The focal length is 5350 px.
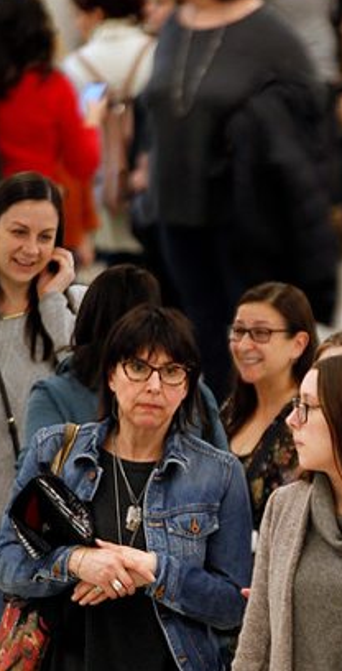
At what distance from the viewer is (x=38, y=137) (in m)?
15.2

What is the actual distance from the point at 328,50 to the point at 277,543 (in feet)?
70.8

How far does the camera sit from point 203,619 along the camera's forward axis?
334 inches

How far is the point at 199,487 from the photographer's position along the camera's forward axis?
8567 millimetres

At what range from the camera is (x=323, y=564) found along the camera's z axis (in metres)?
7.77

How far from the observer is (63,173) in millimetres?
15702

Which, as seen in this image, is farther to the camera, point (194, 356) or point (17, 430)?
point (17, 430)

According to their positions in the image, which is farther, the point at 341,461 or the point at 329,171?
the point at 329,171

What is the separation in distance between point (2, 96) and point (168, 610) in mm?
6671

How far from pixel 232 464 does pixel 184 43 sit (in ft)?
25.1

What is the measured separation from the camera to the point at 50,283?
10360mm

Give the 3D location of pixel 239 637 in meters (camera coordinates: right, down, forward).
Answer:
(0.11, 0.47, 8.30)

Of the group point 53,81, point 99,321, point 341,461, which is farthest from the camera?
point 53,81

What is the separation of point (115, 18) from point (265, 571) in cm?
1188

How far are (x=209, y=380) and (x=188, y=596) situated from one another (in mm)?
9250

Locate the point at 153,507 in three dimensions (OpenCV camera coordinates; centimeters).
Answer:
(-3, 27, 850)

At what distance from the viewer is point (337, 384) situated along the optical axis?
7715 millimetres

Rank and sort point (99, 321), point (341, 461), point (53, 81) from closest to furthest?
point (341, 461), point (99, 321), point (53, 81)

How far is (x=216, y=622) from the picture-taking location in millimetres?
8498

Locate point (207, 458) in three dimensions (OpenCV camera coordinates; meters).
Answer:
(0.06, 0.20, 8.64)

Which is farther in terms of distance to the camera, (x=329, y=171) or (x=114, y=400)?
(x=329, y=171)

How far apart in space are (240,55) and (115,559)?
25.7ft

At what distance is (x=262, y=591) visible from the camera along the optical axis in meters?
7.90
